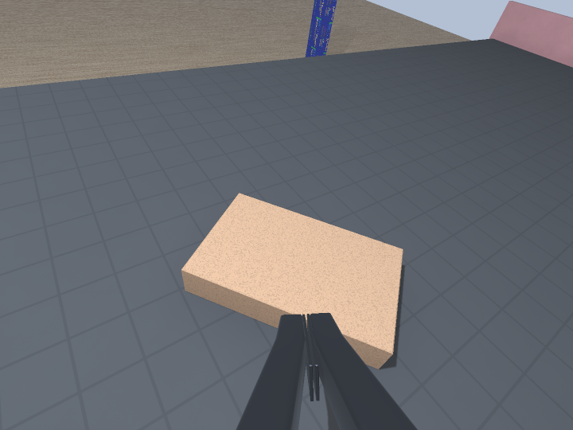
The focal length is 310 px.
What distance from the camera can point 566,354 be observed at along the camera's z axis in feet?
0.82

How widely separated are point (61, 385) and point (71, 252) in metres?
0.11

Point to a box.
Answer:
(300,273)

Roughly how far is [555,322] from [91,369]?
368 millimetres

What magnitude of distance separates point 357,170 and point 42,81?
222.6 cm

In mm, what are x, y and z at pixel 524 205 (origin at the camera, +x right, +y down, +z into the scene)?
(299, -13, 388)

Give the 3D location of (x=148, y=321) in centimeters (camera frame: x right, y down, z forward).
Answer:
(-10.1, 7.7, 22.5)

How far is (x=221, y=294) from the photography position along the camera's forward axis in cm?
22.8

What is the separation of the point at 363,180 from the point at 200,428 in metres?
0.30

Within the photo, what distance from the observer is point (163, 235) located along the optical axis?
28.2cm

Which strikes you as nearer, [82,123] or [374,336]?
[374,336]

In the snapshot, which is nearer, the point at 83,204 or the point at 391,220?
the point at 83,204

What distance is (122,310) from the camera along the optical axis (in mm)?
228

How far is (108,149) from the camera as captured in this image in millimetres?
359

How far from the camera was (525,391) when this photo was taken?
224 millimetres

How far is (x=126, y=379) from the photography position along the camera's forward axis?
0.20 metres

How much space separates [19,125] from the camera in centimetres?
36.9

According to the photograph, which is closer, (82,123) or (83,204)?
(83,204)
